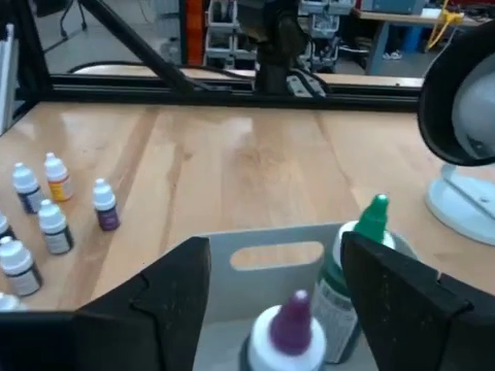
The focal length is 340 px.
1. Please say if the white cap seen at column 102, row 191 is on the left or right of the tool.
left
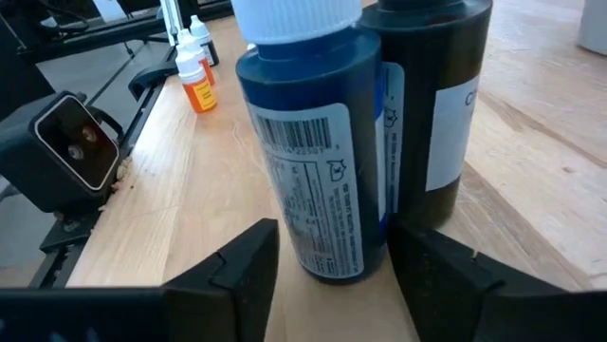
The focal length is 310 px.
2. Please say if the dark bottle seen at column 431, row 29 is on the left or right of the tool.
right
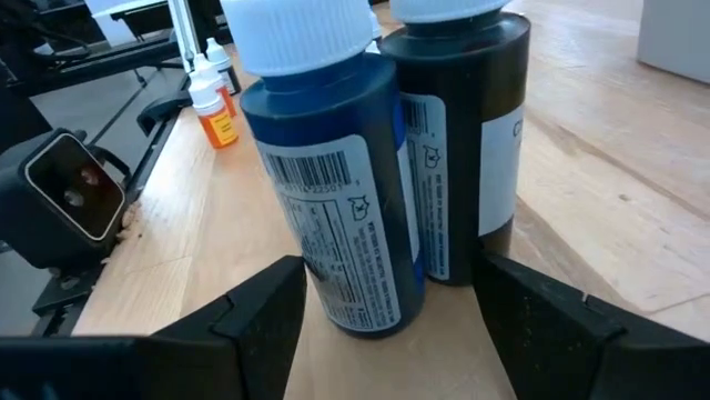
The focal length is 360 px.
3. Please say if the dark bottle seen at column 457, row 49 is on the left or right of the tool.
right
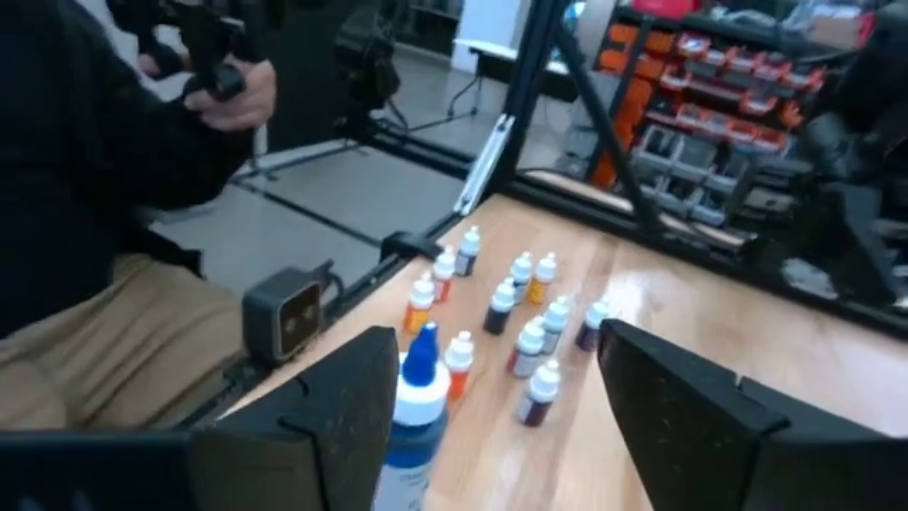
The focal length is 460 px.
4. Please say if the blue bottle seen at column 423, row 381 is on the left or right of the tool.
left
